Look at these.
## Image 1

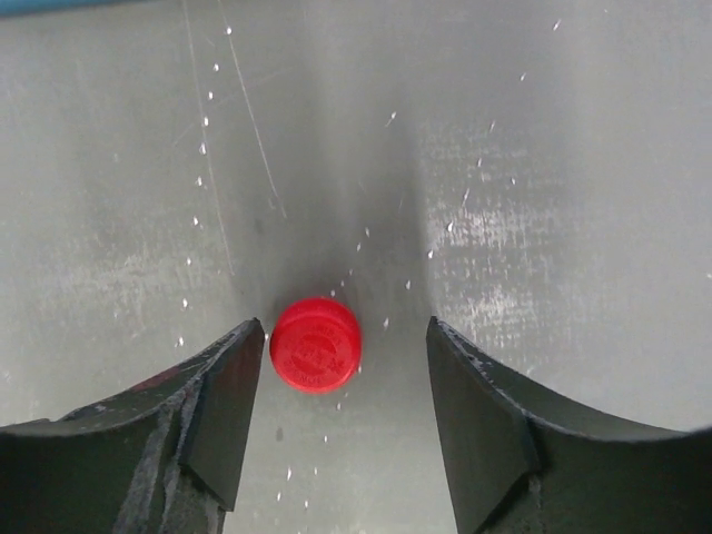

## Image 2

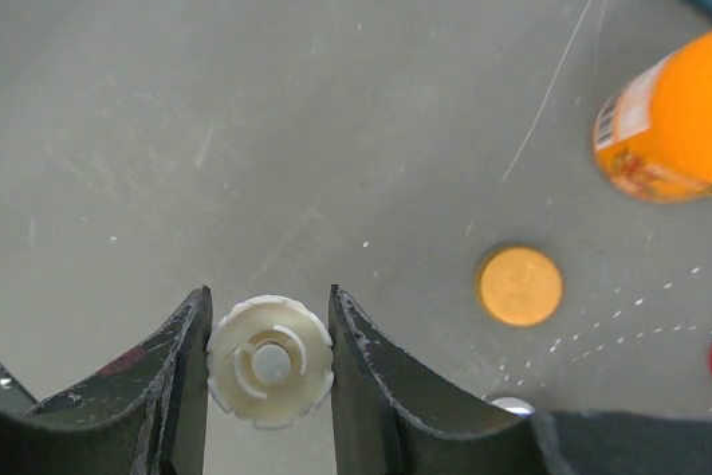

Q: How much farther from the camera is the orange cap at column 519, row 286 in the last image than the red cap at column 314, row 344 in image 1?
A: 11.2 centimetres
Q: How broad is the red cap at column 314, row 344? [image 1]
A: around 3.1 centimetres
